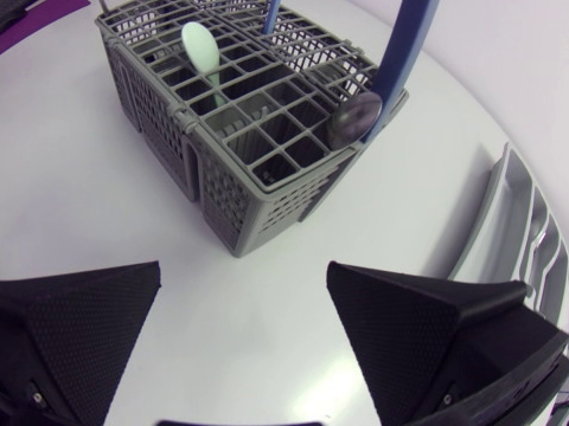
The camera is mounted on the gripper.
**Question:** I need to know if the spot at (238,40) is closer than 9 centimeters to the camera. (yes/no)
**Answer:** no

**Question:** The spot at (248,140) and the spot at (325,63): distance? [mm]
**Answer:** Just about 85 millimeters.

